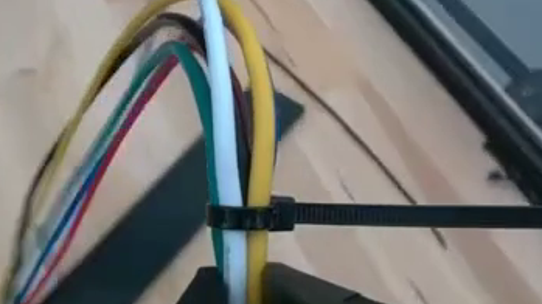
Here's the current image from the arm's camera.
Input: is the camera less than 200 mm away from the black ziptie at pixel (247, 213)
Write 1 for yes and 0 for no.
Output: 1
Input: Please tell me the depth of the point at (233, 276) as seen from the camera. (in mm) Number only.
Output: 95
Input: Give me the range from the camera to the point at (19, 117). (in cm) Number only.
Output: 40.6
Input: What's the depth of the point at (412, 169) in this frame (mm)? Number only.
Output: 419
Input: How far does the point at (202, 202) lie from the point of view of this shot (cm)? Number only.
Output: 37.8
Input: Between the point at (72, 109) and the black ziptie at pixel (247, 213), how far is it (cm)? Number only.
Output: 36.2
